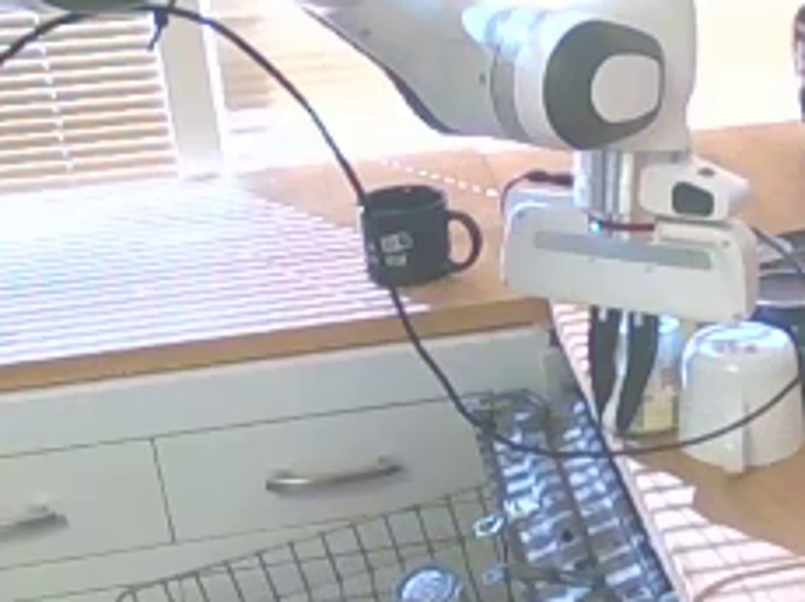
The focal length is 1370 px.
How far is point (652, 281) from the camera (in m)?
1.017
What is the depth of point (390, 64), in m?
0.926
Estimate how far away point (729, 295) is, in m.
0.995
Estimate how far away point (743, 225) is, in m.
1.002
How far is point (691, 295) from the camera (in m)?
1.008
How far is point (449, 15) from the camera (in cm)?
94.1
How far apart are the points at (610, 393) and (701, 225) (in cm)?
16.3
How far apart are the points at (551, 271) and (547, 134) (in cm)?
16.9
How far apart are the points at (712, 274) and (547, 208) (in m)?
0.138
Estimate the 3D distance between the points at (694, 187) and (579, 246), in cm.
11.3
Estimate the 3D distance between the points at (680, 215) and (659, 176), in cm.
3.1
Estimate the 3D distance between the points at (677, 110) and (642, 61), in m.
0.076
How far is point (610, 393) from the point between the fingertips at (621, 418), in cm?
2.6
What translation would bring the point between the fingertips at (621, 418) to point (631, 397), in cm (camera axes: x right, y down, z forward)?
0.8, -1.7, -2.1
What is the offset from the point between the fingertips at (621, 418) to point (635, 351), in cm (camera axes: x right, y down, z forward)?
1.0, -5.3, -3.3
